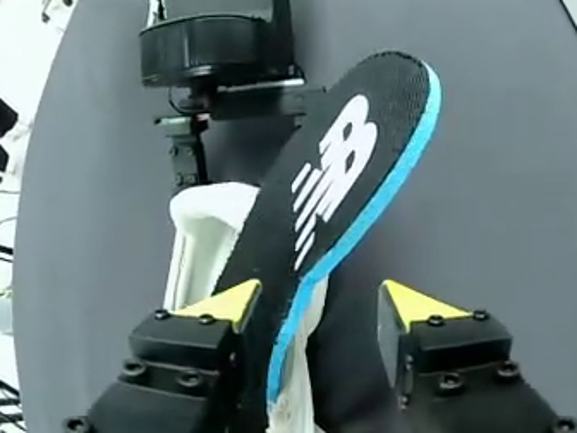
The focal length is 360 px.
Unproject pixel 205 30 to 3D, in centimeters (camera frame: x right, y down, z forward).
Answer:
(-3.8, -8.0, 14.0)

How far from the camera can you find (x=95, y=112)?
368 millimetres

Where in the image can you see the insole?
[340, 167]

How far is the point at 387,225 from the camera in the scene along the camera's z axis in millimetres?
259

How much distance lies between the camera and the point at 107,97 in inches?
14.48

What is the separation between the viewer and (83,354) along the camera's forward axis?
308mm

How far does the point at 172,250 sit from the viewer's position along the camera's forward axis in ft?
0.99

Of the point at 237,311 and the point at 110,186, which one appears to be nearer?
the point at 237,311

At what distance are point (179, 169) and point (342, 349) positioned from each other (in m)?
0.17

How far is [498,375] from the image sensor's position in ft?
0.23

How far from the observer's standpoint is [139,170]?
330mm

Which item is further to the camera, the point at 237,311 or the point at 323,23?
the point at 323,23

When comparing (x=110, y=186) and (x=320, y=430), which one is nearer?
(x=320, y=430)

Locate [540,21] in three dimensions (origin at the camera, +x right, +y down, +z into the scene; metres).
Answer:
(0.245, -0.180, 0.249)

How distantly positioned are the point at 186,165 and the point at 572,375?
13.09 inches

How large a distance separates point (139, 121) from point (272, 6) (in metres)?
0.23

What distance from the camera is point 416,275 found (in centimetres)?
24.6

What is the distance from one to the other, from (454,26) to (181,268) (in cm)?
30.5
